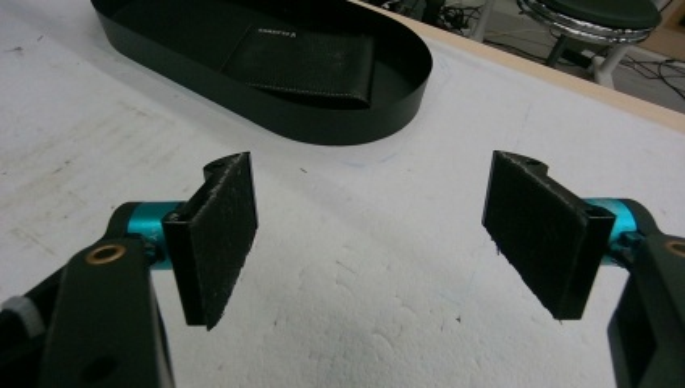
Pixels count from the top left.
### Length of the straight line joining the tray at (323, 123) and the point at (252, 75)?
The distance is about 3.0 in.

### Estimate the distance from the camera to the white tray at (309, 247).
I'd need a view that shows the white tray, and this one doesn't.

